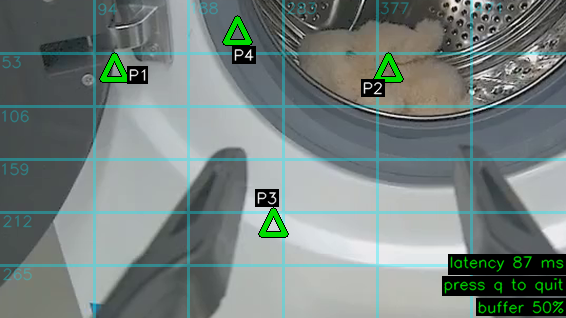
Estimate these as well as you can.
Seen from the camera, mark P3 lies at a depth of 46.0 cm.
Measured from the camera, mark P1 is 39.1 cm away.
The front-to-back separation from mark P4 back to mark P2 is 16.6 cm.
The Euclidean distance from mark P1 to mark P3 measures 18.0 cm.
